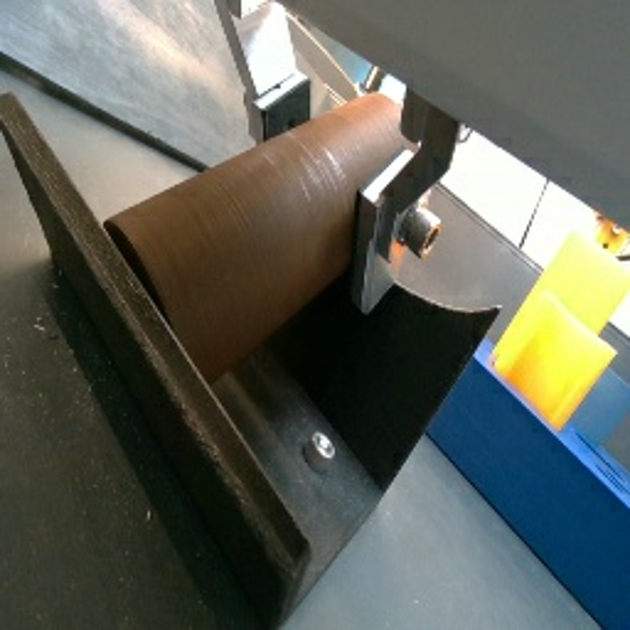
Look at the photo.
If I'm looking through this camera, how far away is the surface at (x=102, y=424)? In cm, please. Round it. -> 10cm.
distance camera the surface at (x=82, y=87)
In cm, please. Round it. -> 26cm.
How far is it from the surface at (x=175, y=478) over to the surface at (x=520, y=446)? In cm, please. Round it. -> 21cm.
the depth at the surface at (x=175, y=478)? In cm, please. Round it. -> 10cm.
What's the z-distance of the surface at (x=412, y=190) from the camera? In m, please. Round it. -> 0.10m.
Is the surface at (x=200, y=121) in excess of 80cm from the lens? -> Nope.
